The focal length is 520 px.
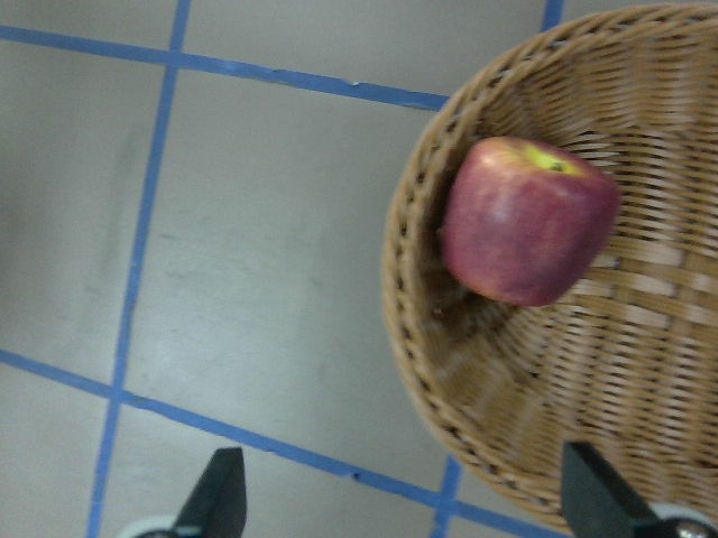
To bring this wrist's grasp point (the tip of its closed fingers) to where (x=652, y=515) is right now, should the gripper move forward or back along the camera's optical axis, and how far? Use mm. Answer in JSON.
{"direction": "back", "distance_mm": 49}

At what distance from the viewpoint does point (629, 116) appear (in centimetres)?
27.2

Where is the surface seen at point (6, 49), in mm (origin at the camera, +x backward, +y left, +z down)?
(-383, 263, -163)

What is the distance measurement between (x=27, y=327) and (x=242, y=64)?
0.822ft

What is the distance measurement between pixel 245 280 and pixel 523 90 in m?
0.204

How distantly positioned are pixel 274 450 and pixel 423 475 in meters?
0.098

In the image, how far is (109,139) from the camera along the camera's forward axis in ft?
1.197

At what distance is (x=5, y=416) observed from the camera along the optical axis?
394mm

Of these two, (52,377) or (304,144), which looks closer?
(304,144)

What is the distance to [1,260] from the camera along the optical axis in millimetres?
390

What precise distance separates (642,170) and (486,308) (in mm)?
111

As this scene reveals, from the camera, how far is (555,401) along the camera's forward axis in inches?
11.46

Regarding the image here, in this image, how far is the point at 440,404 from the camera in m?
0.243

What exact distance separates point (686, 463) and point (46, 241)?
433mm

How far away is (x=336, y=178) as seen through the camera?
12.90 inches

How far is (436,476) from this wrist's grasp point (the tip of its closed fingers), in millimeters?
177

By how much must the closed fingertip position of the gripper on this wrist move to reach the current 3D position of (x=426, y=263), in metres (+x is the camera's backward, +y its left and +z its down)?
(-0.098, -0.021, -0.060)

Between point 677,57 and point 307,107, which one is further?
point 307,107

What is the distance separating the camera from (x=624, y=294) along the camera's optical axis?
0.282 m

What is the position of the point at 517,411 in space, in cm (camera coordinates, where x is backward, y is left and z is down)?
(-28.0, -8.4, 7.7)

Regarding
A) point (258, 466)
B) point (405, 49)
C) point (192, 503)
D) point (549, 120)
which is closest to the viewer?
point (192, 503)

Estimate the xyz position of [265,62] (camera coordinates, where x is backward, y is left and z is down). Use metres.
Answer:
(-0.336, 0.062, -0.134)

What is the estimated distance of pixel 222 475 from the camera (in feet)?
0.421

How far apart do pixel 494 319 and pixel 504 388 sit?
0.038m

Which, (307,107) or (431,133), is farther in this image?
(307,107)

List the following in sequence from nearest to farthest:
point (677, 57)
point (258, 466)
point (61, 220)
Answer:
1. point (677, 57)
2. point (258, 466)
3. point (61, 220)

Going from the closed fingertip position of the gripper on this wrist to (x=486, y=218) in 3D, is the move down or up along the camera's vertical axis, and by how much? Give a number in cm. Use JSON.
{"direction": "up", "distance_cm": 8.0}
